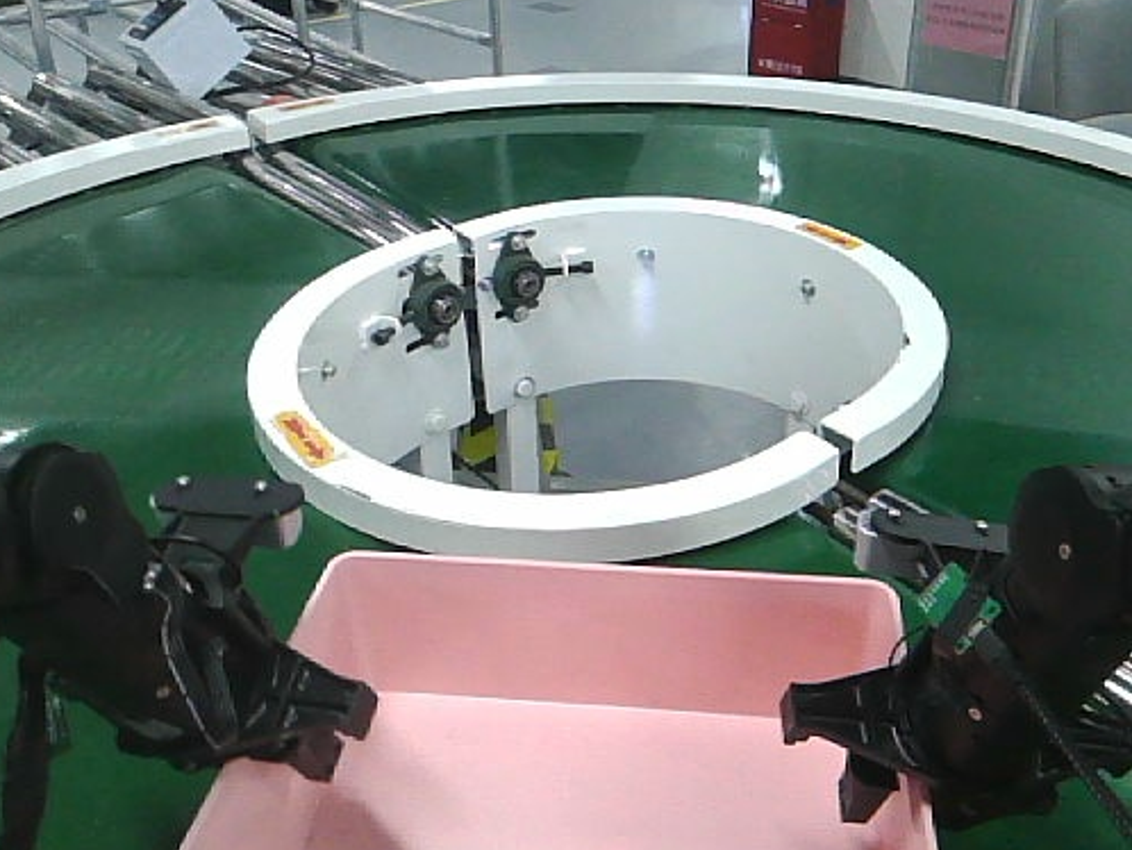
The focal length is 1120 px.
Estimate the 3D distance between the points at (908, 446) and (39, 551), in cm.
66.6
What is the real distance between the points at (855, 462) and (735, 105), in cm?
100.1
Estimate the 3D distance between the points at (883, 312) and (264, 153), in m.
0.972
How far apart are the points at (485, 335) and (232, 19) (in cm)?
102.8
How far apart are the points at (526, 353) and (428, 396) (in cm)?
13.6
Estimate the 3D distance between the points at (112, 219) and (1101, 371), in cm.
117.0
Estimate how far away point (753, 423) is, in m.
2.399
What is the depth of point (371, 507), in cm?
80.4
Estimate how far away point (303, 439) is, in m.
0.870
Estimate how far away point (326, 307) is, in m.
1.075
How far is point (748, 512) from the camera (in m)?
0.804
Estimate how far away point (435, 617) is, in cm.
65.8
